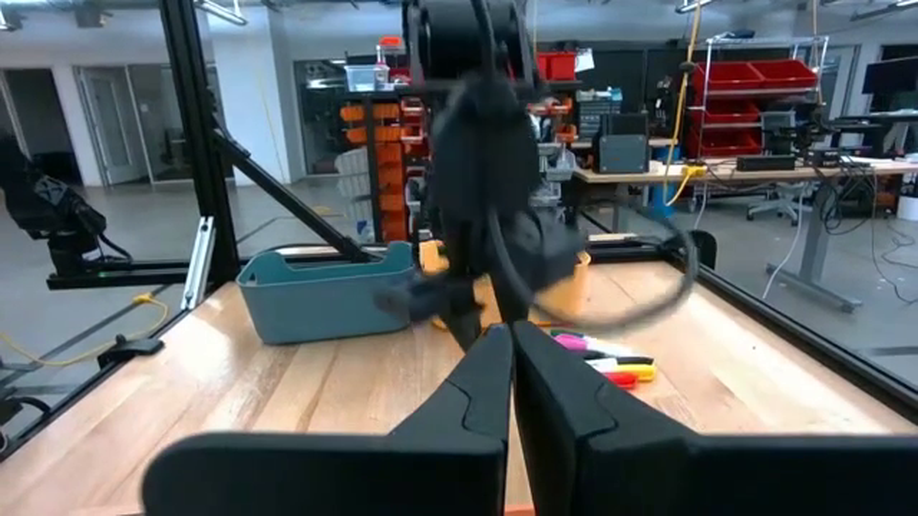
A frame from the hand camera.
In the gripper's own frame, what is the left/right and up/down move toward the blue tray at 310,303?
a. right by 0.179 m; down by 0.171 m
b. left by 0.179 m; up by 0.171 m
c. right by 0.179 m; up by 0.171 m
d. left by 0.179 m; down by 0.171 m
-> d. left by 0.179 m; down by 0.171 m
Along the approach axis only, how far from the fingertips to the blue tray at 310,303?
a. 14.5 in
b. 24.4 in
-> a. 14.5 in
